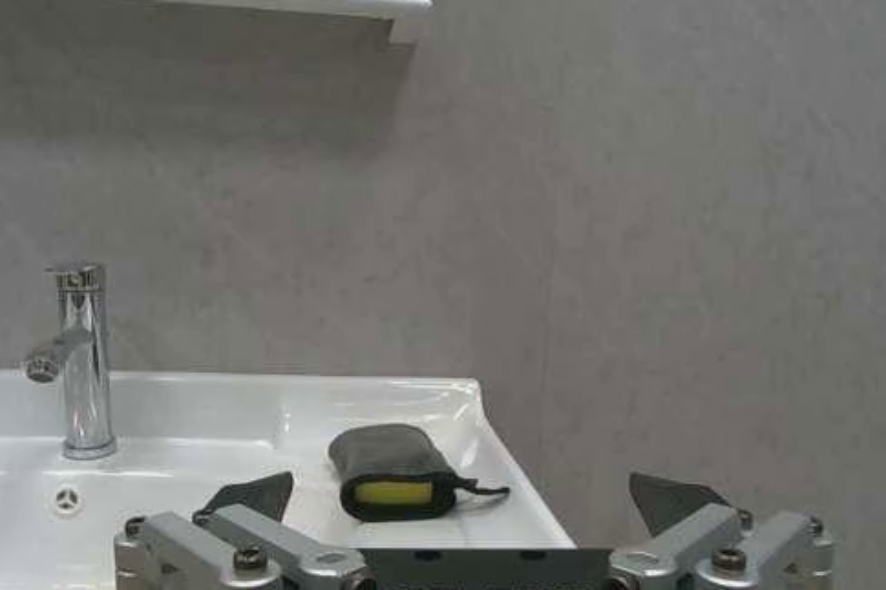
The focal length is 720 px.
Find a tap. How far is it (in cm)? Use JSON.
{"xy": [81, 298], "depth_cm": 67.6}
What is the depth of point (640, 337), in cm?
84.5
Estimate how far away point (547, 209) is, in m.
0.812
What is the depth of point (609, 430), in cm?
85.7
